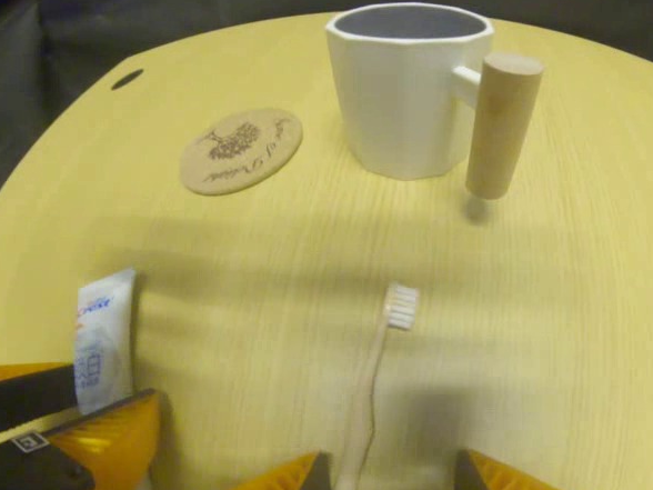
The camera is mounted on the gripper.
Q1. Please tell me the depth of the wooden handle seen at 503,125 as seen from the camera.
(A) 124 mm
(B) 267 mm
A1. (A)

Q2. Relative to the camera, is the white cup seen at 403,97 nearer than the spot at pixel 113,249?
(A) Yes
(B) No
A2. (A)

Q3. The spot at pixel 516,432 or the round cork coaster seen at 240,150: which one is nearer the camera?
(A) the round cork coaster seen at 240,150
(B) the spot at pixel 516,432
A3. (B)

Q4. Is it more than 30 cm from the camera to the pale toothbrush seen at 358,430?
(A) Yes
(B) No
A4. (B)

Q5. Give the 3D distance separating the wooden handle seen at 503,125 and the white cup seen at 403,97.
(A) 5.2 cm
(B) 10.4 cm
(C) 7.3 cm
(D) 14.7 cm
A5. (A)

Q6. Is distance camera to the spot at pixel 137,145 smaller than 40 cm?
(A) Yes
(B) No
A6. (A)

